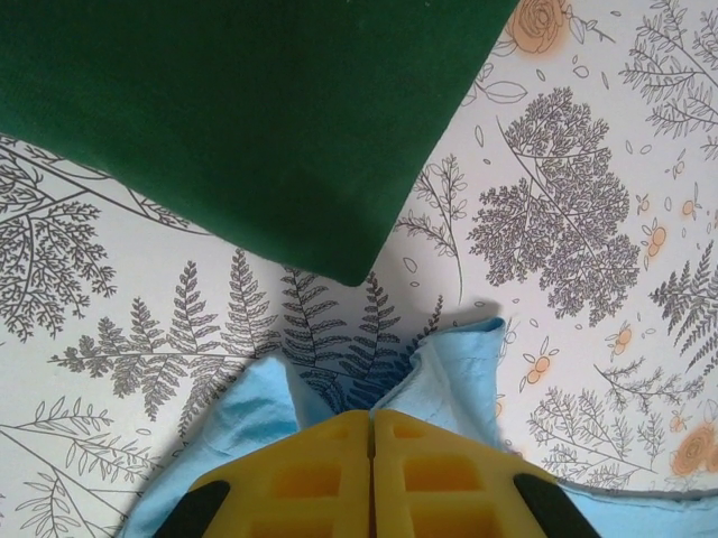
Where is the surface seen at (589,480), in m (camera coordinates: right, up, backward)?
(0.147, -0.137, -0.281)

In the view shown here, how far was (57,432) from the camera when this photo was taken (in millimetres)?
149

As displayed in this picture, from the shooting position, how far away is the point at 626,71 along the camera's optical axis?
0.644 ft

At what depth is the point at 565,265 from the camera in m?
0.22

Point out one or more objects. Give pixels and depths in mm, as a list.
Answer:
- blue cloth (466,370): 207 mm
- dark green t-shirt (223,112): 105 mm

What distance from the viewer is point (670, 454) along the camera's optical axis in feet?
1.02

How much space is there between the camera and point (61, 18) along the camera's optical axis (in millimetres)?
89

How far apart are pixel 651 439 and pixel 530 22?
0.920ft

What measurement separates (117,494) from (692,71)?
1.039ft

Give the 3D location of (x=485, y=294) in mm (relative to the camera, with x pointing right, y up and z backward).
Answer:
(57, -11, -202)

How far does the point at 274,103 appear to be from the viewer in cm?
10.7

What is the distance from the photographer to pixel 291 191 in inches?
4.74

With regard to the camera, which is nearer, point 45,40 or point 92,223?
point 45,40

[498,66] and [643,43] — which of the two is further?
[643,43]

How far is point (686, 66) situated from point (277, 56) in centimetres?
21.2

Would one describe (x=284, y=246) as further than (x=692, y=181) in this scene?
No

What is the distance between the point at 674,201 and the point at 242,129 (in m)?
0.24

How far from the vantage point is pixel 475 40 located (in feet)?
0.40
